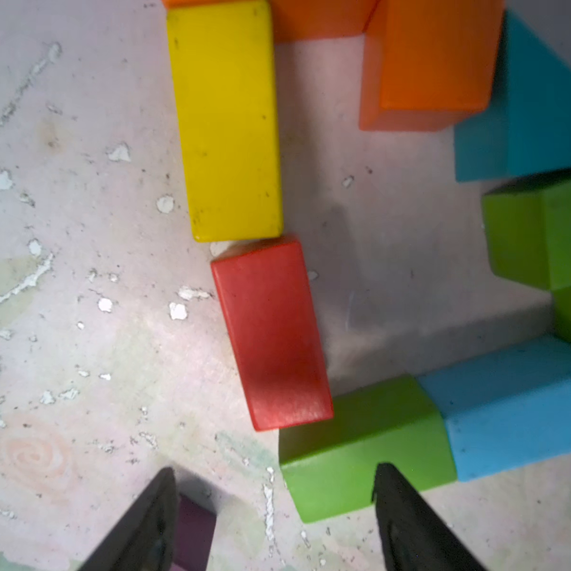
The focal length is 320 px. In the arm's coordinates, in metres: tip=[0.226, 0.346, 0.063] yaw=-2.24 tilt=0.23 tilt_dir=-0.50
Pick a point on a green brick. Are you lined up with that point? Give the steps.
Green brick: pixel (386, 425)
Spot straight below the gripper: (270, 430)
Error right in the image ~ 0.042 m
Error up in the image ~ 0.000 m
Image right, in the arm's axes = (cos(yaw), sin(yaw)) = (cos(-2.24), sin(-2.24)) = (-0.620, -0.784)
Image up, in the arm's axes = (-sin(yaw), cos(yaw)) = (0.784, -0.620)
Move = error right * image right + error up * image up = 0.042 * (-0.620, -0.784) + 0.000 * (0.784, -0.620) = (-0.026, -0.033) m
New position = tip + move = (0.226, 0.346) + (-0.026, -0.033) = (0.200, 0.313) m
Distance to move = sqrt((-0.026)**2 + (-0.033)**2) = 0.042 m
Lined up (within 0.02 m)? 0.042 >= 0.02, so no
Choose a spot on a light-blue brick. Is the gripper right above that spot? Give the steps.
Light-blue brick: pixel (529, 401)
Spot straight below the gripper: (270, 430)
Error right in the image ~ 0.089 m
Error up in the image ~ 0.012 m
Image right, in the arm's axes = (cos(yaw), sin(yaw)) = (cos(-2.24), sin(-2.24)) = (-0.620, -0.784)
Image up, in the arm's axes = (-sin(yaw), cos(yaw)) = (0.784, -0.620)
Move = error right * image right + error up * image up = 0.089 * (-0.620, -0.784) + 0.012 * (0.784, -0.620) = (-0.046, -0.077) m
New position = tip + move = (0.226, 0.346) + (-0.046, -0.077) = (0.180, 0.269) m
Distance to move = sqrt((-0.046)**2 + (-0.077)**2) = 0.090 m
Lined up (within 0.02 m)? 0.090 >= 0.02, so no
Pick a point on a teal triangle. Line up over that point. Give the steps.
Teal triangle: pixel (548, 125)
Spot straight below the gripper: (270, 430)
Error right in the image ~ 0.076 m
Error up in the image ~ 0.092 m
Image right, in the arm's axes = (cos(yaw), sin(yaw)) = (cos(-2.24), sin(-2.24)) = (-0.620, -0.784)
Image up, in the arm's axes = (-sin(yaw), cos(yaw)) = (0.784, -0.620)
Move = error right * image right + error up * image up = 0.076 * (-0.620, -0.784) + 0.092 * (0.784, -0.620) = (0.025, -0.117) m
New position = tip + move = (0.226, 0.346) + (0.025, -0.117) = (0.251, 0.229) m
Distance to move = sqrt(0.025**2 + (-0.117)**2) = 0.120 m
Lined up before the move (within 0.02 m)? 0.120 >= 0.02, so no
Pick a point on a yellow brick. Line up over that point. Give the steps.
Yellow brick: pixel (221, 38)
Spot straight below the gripper: (270, 430)
Error right in the image ~ -0.014 m
Error up in the image ~ 0.114 m
Image right, in the arm's axes = (cos(yaw), sin(yaw)) = (cos(-2.24), sin(-2.24)) = (-0.620, -0.784)
Image up, in the arm's axes = (-sin(yaw), cos(yaw)) = (0.784, -0.620)
Move = error right * image right + error up * image up = -0.014 * (-0.620, -0.784) + 0.114 * (0.784, -0.620) = (0.098, -0.060) m
New position = tip + move = (0.226, 0.346) + (0.098, -0.060) = (0.324, 0.286) m
Distance to move = sqrt(0.098**2 + (-0.060)**2) = 0.115 m
Lined up before the move (within 0.02 m)? 0.115 >= 0.02, so no
